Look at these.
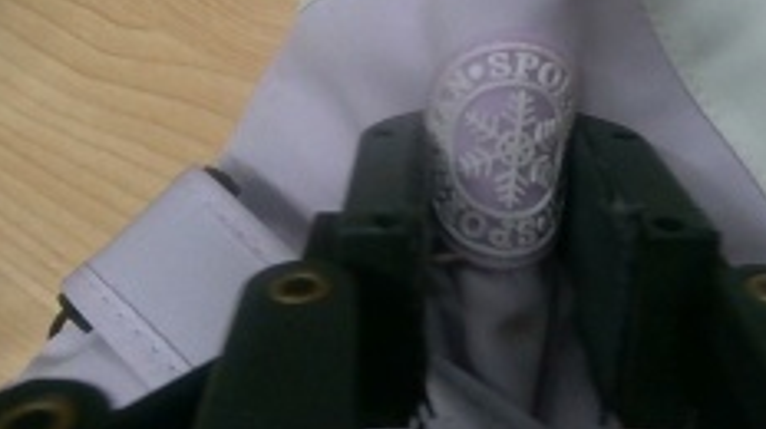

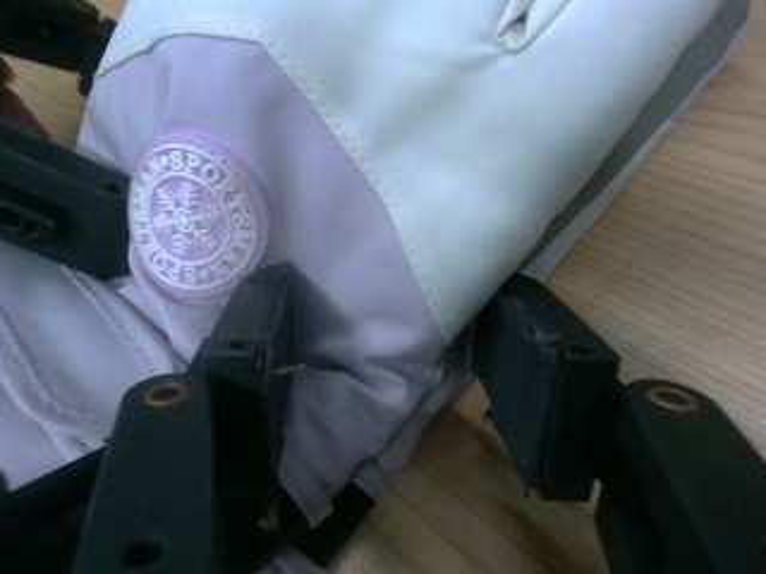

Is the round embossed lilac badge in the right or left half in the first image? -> right
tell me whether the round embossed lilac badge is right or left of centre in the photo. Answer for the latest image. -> left
